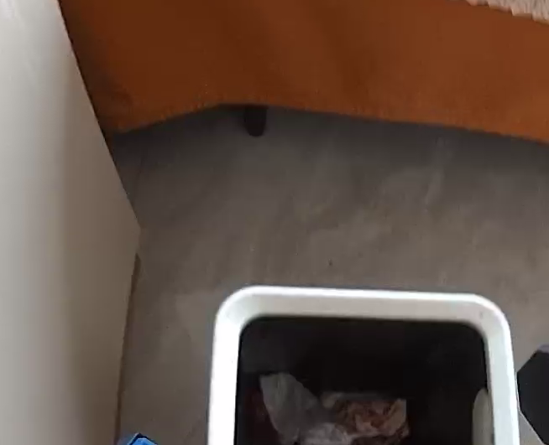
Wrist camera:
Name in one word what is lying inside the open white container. Trash
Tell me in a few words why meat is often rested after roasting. To keep it juicy
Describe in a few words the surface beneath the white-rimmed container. A smooth grey floor
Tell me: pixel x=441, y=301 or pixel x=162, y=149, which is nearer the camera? pixel x=441, y=301
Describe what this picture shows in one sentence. An open white-rimmed bin with some crumpled trash inside stands on a grey floor, with a white panel to the left and orange-brown fabric hanging behind it.
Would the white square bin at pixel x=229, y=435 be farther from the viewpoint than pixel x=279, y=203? No
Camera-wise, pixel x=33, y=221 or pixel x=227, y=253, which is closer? pixel x=33, y=221
